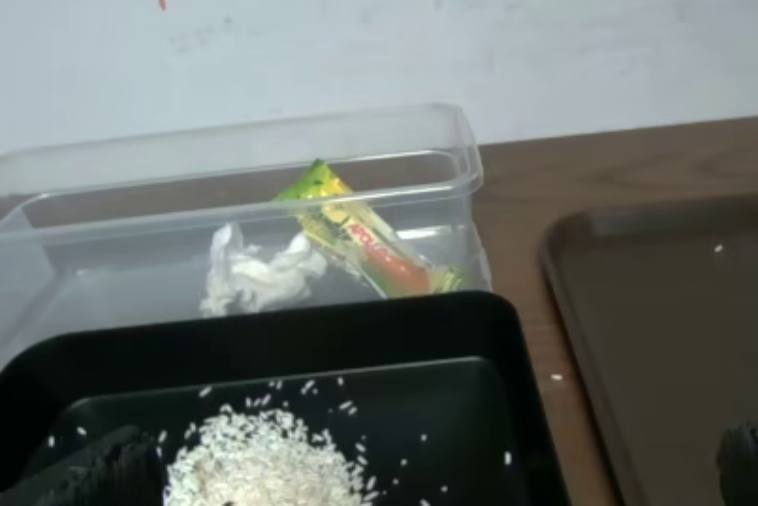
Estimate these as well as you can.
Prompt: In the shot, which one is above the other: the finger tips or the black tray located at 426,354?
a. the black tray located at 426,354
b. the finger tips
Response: a.

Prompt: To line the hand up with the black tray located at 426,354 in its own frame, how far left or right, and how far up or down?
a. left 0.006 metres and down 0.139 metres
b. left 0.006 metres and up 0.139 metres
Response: a.

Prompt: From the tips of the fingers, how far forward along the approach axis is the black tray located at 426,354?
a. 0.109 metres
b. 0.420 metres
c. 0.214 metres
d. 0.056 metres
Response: c.

